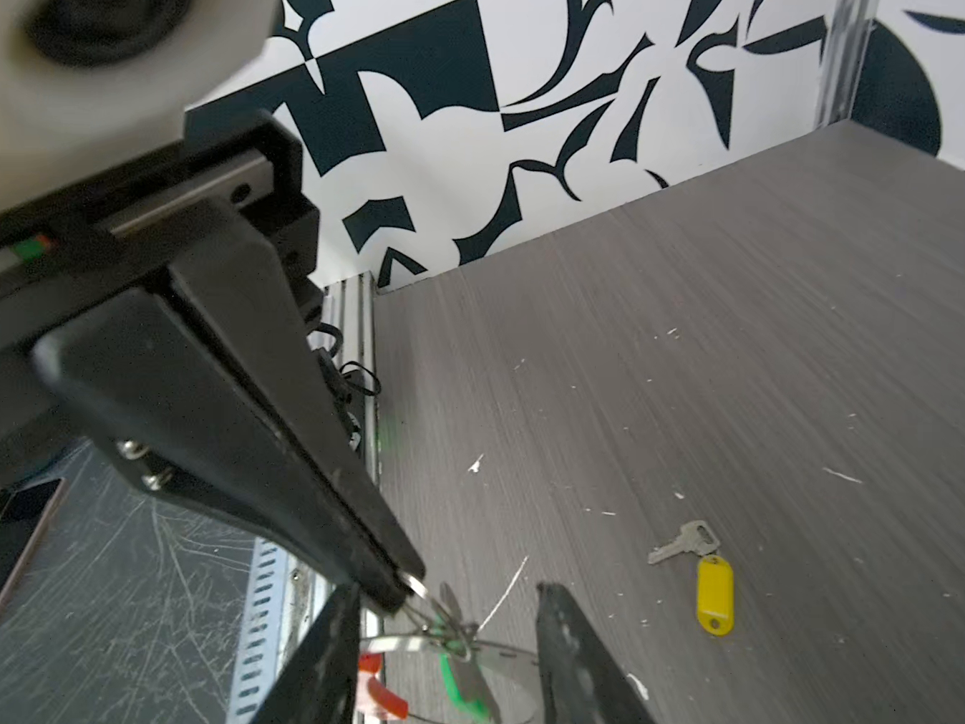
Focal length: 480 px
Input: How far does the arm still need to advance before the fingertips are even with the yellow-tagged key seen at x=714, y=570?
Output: That'd be 0.170 meters.
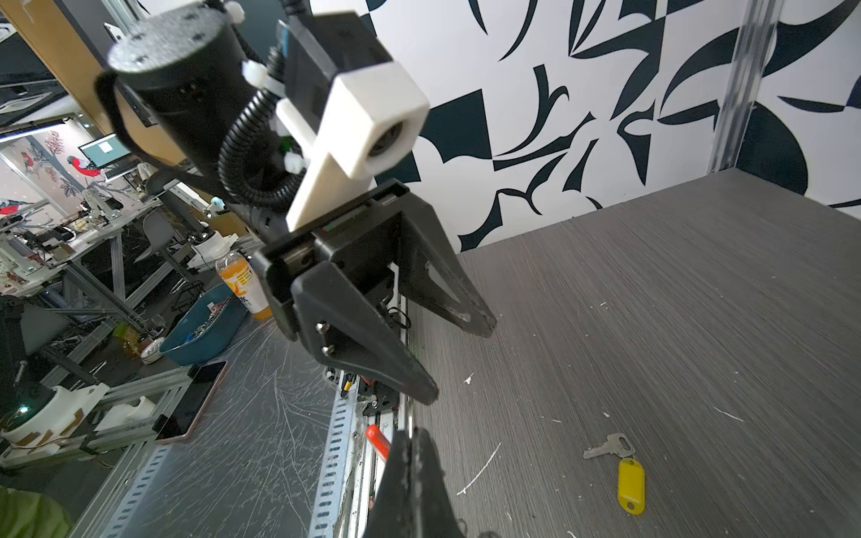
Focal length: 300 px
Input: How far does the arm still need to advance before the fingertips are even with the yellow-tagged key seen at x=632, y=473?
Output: That'd be 0.129 meters.
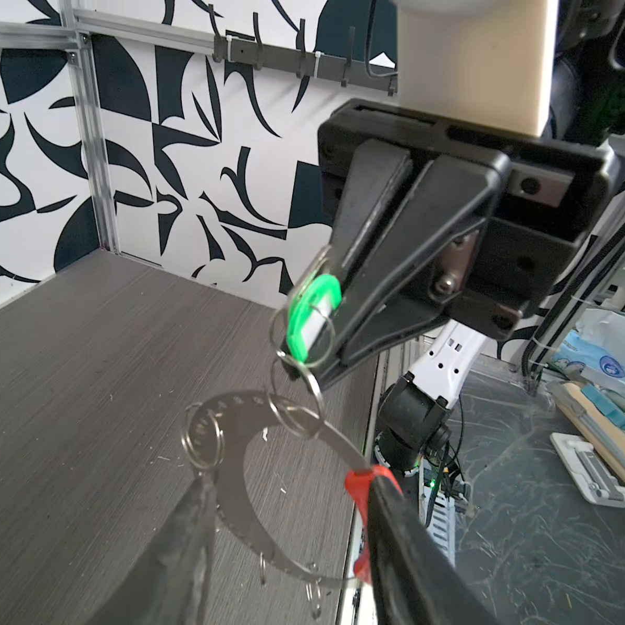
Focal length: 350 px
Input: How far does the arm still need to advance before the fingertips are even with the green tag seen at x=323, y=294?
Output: That'd be 0.024 meters.
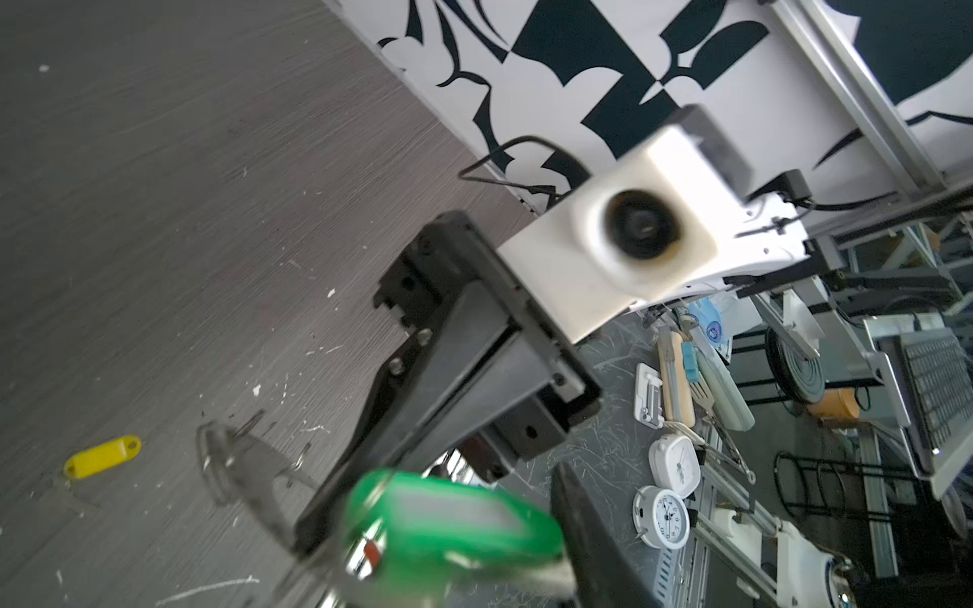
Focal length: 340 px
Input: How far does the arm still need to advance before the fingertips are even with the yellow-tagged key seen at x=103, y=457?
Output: That'd be 0.162 meters.
